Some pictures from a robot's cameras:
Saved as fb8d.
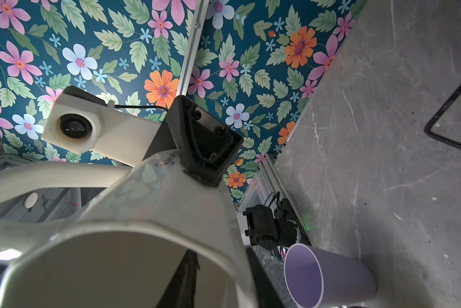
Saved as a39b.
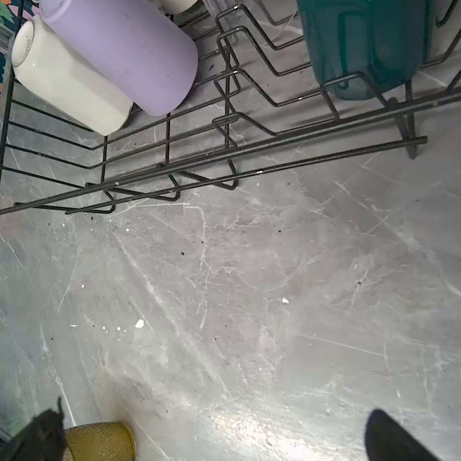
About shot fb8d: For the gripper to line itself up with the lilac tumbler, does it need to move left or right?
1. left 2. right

2

